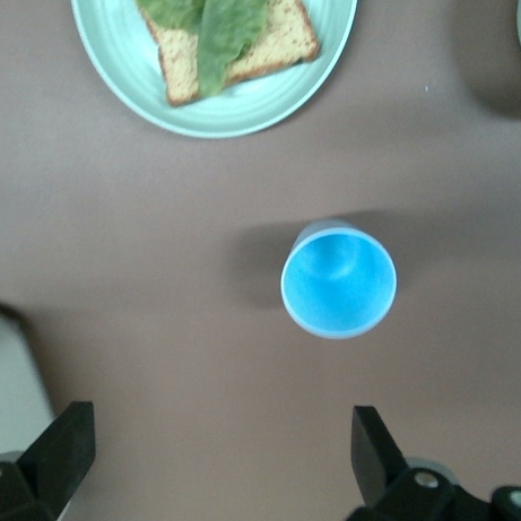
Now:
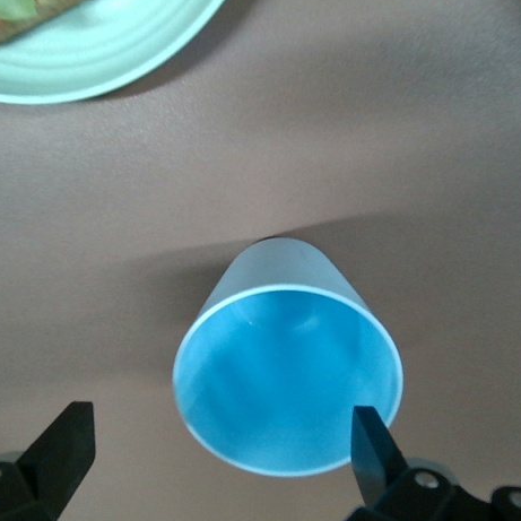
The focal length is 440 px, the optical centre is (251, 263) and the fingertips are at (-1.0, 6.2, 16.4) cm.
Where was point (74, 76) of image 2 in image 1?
[226, 122]
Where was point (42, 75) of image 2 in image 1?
[207, 121]
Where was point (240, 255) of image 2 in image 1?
[307, 227]
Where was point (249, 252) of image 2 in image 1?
[313, 224]
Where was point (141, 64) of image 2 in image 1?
[268, 119]
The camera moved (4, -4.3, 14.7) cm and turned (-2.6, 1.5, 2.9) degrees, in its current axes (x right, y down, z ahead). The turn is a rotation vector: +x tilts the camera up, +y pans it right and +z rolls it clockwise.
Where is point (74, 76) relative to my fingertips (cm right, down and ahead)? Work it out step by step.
In image 1: (226, 122)
Lens distortion: small
Corrected for the turn = (226, 122) rotated by (2.6, -1.5, -2.9) degrees = (206, 101)
Disparity in x = 206 - 74 = 132 px
Pixels from centre = 206 - 251 = -45 px
Depth = (focal length × move right - pixels from centre × move ahead) / disparity = (440 × 4 - (-45) × 14.7) / 132 = (1760 - (-661.5)) / 132 = 2421.5 / 132 = 18.3 cm
Right of the camera ≈ -7.5 cm
Down from the camera ≈ -7.9 cm
Offset = (right, down, depth) - fingertips = (-7.5, -7.9, 18.3) - (-1.0, 6.2, 16.4) = (-6.5, -14.1, 1.9) cm
If I closed now, would that point be between the fingertips? no
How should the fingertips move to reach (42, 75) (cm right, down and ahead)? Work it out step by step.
In image 1: (207, 121)
Lens distortion: small
Corrected for the turn = (207, 121) rotated by (2.6, -1.5, -2.9) degrees = (187, 101)
Disparity in x = 187 - 42 = 145 px
Pixels from centre = 187 - 251 = -64 px
Depth = (focal length × move right - pixels from centre × move ahead) / disparity = (440 × 4 - (-64) × 14.7) / 145 = (1760 - (-940.8)) / 145 = 2700.8 / 145 = 18.6 cm
Right of the camera ≈ -8.9 cm
Down from the camera ≈ -8.1 cm
Offset = (right, down, depth) - fingertips = (-8.9, -8.1, 18.6) - (-1.0, 6.2, 16.4) = (-7.9, -14.3, 2.2) cm
If I closed now, would that point be between the fingertips? no
